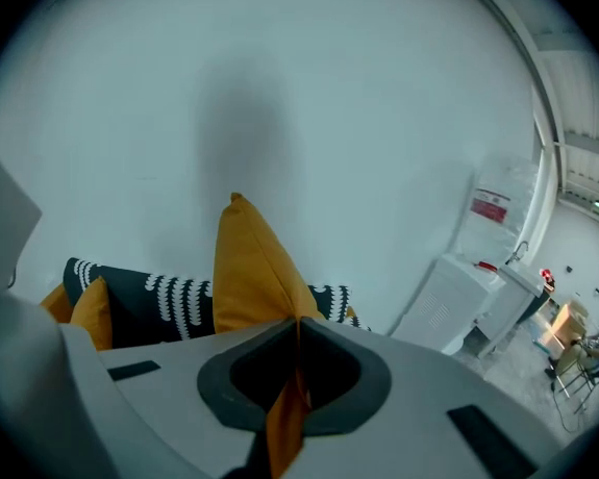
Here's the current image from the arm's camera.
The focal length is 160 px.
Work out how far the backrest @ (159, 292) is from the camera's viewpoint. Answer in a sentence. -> Along the camera's viewing axis, the backrest @ (159, 292) is 45.8 cm out.
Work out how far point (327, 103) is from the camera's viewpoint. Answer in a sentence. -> Along the camera's viewing axis, point (327, 103) is 34.3 cm out.
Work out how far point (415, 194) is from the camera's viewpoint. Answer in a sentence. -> Along the camera's viewing axis, point (415, 194) is 47.7 cm out.
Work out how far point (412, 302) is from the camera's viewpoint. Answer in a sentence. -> Along the camera's viewing axis, point (412, 302) is 73.9 cm out.
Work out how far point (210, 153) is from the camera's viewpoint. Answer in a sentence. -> Along the camera's viewing axis, point (210, 153) is 36.6 cm out.
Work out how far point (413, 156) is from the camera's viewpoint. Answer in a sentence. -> Along the camera's viewing axis, point (413, 156) is 42.0 cm out.
